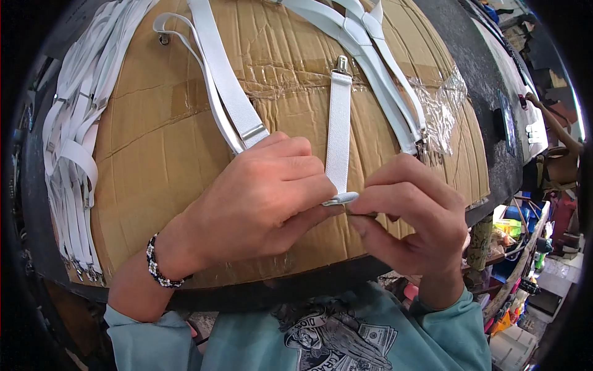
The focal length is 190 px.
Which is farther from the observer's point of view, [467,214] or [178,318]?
[467,214]

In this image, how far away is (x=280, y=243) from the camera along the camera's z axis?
13.7cm

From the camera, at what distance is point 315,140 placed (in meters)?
0.20

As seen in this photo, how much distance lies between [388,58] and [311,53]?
0.368 feet

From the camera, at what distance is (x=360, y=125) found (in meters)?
0.20

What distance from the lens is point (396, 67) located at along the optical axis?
0.20m

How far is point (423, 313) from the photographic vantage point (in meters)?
0.21

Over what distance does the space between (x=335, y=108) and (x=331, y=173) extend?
2.92 inches

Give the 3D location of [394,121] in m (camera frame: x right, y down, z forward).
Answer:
(0.115, -0.085, 0.204)

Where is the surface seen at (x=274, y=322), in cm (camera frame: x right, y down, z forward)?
(-3.8, 18.8, 22.1)

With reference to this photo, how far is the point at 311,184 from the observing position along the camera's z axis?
120mm

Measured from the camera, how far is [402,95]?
21.0 cm

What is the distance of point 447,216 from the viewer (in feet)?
0.29

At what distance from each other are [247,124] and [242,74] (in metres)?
0.08

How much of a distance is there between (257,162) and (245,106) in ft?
0.34

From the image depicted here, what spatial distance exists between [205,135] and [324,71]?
6.22 inches

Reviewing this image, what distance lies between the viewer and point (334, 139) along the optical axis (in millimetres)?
196

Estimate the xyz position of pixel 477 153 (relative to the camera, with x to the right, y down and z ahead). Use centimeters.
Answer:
(32.1, -6.7, 22.7)

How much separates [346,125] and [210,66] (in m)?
0.17

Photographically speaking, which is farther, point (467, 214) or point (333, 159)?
point (467, 214)
